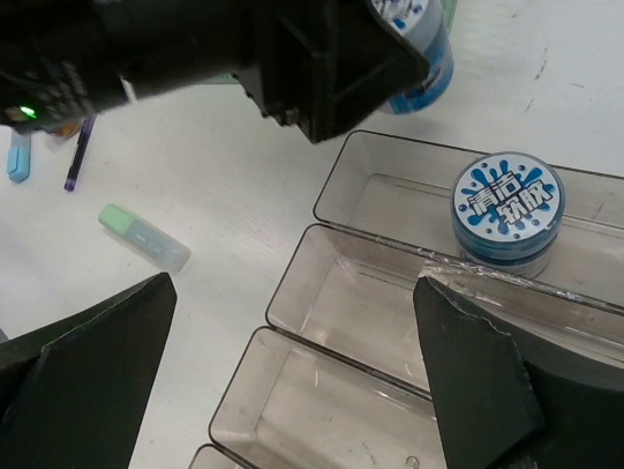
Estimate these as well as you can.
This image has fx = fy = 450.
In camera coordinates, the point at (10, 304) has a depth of 47.4 centimeters.
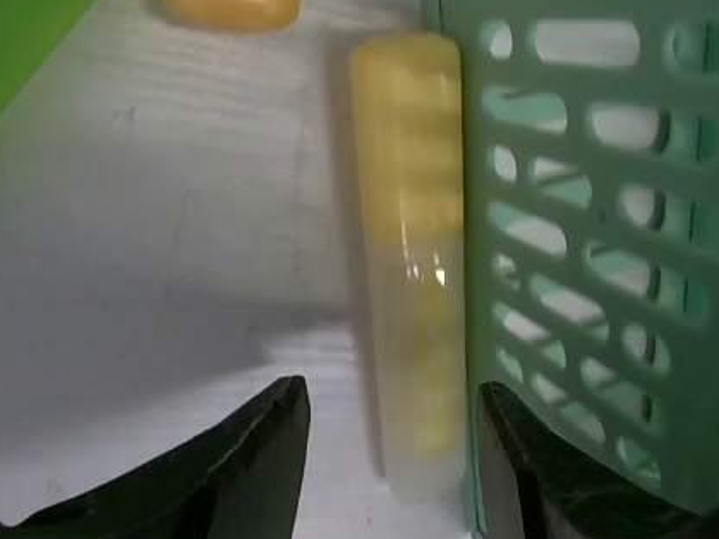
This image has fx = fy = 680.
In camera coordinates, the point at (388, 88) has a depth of 14.0 centimeters.
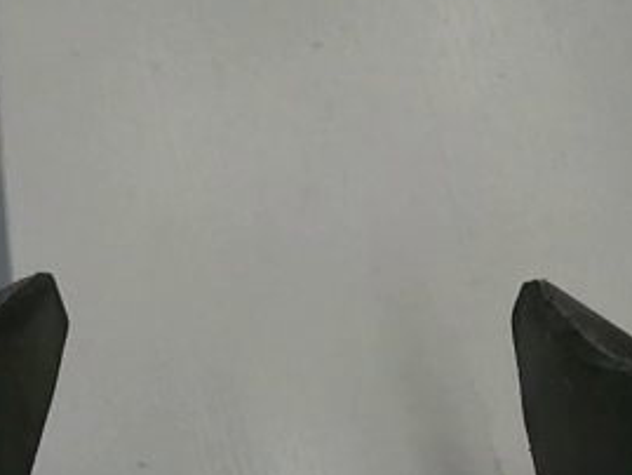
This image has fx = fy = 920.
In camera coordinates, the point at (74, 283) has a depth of 34.3 centimeters.
